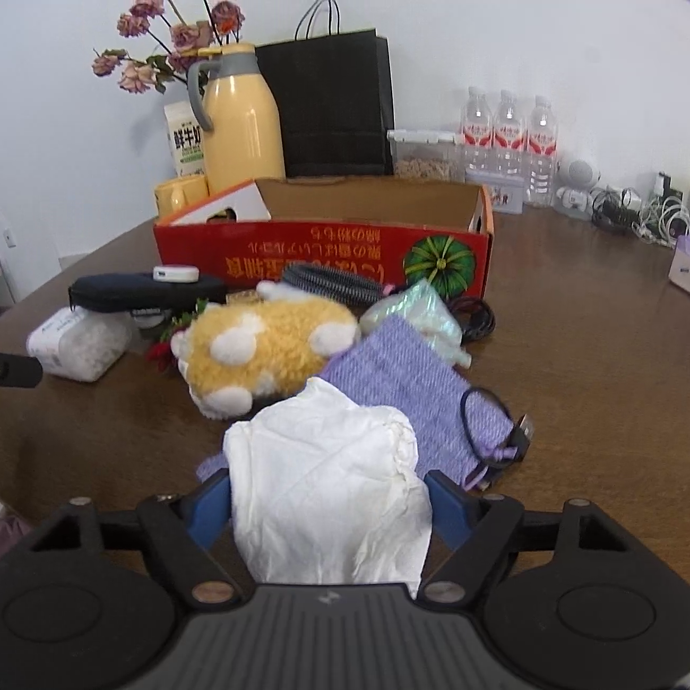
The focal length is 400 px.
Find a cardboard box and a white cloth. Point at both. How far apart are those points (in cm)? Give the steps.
Cardboard box: pixel (393, 231), depth ≈ 29.1 cm
White cloth: pixel (331, 504), depth ≈ 11.9 cm
Difference across the image ≈ 16.4 cm
Depth difference = 29.1 - 11.9 = 17.2 cm
Straight-line distance = √(difference across the image² + depth difference²) = √(16.4² + 17.2²) = 23.8 cm
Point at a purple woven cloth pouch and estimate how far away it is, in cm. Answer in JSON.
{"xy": [393, 367], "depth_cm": 20.0}
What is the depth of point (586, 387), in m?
0.237
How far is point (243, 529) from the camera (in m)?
0.118
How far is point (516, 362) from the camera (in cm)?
26.2
